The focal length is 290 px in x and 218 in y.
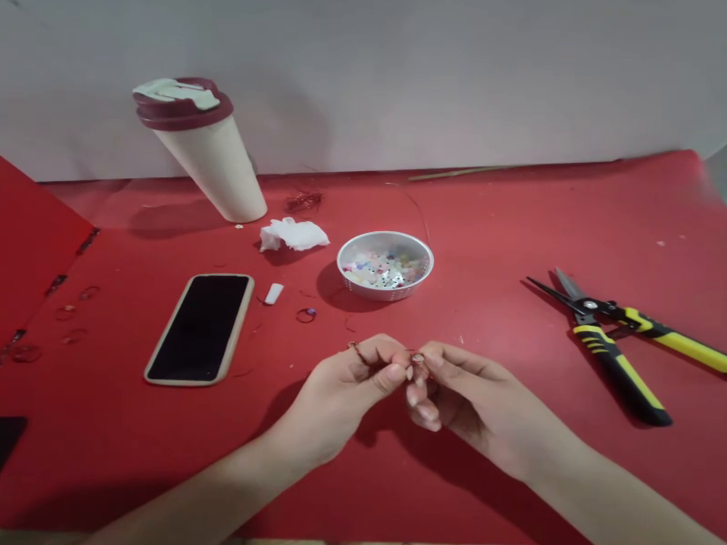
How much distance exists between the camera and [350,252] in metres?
0.36

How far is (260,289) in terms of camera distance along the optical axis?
1.111 feet

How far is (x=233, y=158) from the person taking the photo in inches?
12.85

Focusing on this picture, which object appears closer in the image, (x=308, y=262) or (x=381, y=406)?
(x=381, y=406)

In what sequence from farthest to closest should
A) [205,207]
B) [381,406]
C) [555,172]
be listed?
[555,172] → [205,207] → [381,406]

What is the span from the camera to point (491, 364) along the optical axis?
20.4cm

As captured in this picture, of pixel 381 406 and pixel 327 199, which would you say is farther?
pixel 327 199

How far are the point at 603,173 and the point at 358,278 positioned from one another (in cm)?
44.6

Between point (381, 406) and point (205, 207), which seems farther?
point (205, 207)

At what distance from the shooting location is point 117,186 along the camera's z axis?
0.47 meters

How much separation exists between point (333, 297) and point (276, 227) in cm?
13.3

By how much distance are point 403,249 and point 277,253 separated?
0.536 ft

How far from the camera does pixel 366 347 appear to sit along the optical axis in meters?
0.21

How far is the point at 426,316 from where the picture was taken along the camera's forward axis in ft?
1.04

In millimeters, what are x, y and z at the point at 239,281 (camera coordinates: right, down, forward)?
(-149, 15, 335)

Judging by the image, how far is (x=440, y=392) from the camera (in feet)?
0.69

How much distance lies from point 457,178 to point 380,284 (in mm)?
295

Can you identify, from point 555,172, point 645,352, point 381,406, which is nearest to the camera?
point 381,406

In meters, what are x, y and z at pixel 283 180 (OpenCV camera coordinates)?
(-0.136, -0.205, 0.495)

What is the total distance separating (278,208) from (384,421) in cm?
38.8

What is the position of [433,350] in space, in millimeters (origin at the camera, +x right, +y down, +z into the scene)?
(49, 74, 205)

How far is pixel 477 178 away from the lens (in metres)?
0.48

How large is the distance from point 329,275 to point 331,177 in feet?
0.85
